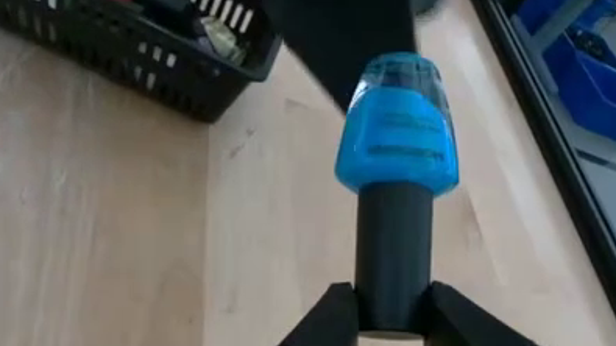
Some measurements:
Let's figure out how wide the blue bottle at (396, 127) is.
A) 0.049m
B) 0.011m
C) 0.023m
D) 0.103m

C

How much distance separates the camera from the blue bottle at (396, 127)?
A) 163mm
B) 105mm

B

